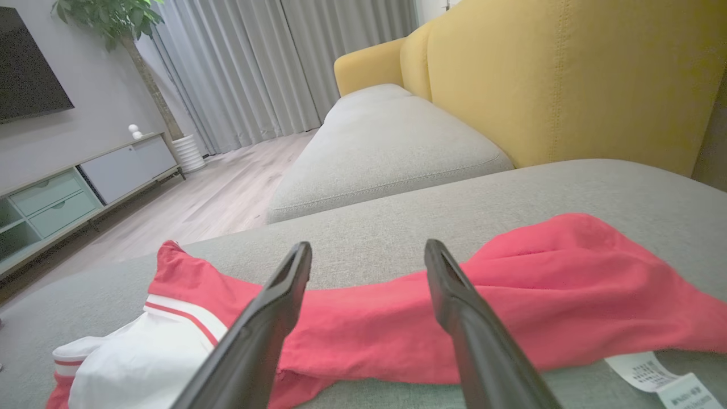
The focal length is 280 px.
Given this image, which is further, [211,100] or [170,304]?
[211,100]

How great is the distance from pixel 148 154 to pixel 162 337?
2856 mm

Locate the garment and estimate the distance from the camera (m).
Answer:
(510,301), 0.158 m

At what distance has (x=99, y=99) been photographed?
2335mm

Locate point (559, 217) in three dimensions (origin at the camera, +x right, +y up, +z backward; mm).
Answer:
(146, 8, -205)

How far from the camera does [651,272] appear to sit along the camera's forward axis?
16.1cm

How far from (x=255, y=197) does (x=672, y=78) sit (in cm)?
176.5

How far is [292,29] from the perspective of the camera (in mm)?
3009

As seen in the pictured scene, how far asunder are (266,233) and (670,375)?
41.0cm

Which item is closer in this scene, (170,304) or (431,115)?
(170,304)

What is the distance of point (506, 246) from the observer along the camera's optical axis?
0.203m

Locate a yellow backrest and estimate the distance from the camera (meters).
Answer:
[568,73], 0.426 meters

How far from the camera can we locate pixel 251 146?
11.562 feet

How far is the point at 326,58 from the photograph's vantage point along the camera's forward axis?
3148 mm

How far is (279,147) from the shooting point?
2.978 meters

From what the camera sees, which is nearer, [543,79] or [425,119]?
[543,79]

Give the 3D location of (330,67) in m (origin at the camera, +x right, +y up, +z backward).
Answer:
(-0.377, 1.838, -3.194)

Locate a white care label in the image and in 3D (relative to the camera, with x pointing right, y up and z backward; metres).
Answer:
(659, 377), at (0.157, -0.079, -0.139)

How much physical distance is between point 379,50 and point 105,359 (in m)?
2.719

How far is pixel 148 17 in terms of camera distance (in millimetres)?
2422
